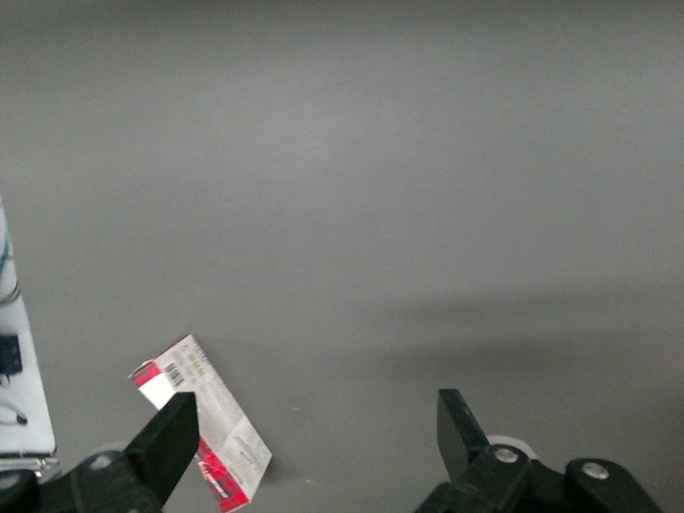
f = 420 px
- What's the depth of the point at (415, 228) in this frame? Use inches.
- Somewhere near 20.8 in.
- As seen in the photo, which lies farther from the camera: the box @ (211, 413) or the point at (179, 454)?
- The box @ (211, 413) is further away.
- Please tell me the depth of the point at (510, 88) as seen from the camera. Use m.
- I'd say 0.489 m.
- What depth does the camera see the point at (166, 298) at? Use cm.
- Maybe 58.5 cm.
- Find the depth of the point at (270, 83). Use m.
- 0.521 m or so.
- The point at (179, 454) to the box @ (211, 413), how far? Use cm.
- Looks like 45.2 cm.
